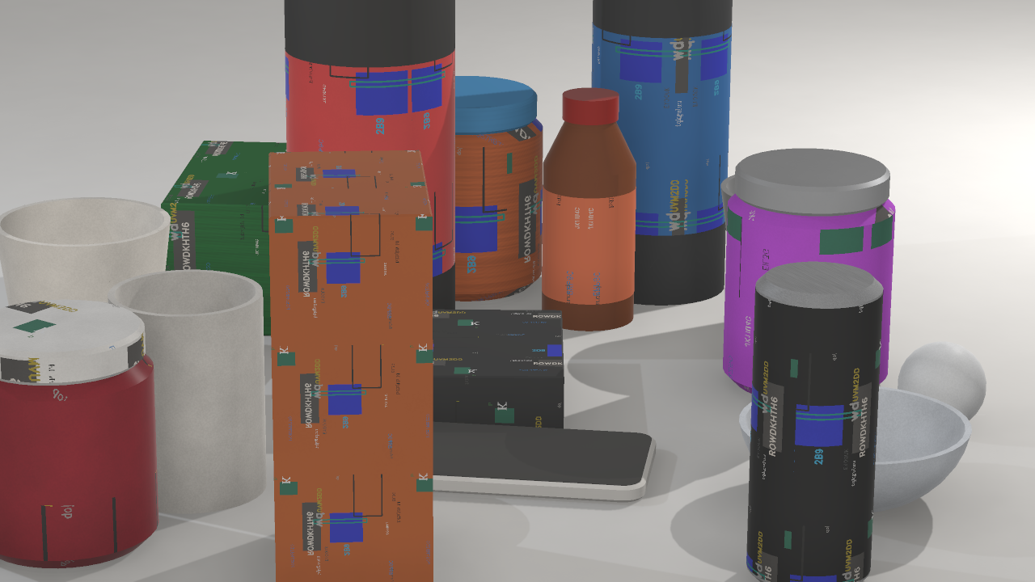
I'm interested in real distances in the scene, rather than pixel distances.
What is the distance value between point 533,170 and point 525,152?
15 millimetres

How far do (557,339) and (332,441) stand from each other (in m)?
0.30

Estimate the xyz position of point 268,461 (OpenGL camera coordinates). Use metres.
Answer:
(-0.117, -0.080, -1.406)

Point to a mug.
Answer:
(204,385)

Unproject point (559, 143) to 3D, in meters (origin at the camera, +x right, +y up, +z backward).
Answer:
(0.022, 0.078, -1.578)

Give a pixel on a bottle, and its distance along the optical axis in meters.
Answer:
(589,216), 1.573 meters

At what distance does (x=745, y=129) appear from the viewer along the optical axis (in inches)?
78.82

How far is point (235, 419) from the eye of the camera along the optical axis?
4.391ft

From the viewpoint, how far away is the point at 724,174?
5.372 ft

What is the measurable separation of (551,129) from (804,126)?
17.1 centimetres

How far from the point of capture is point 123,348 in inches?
49.85

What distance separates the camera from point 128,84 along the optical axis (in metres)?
2.11

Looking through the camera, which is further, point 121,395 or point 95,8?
point 95,8

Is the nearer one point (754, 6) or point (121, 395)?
point (121, 395)

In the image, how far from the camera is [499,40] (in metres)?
2.25

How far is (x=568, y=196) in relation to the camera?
5.161ft

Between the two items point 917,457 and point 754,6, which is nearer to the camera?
point 917,457

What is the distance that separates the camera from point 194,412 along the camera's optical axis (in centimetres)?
132.8

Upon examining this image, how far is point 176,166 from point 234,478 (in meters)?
0.59
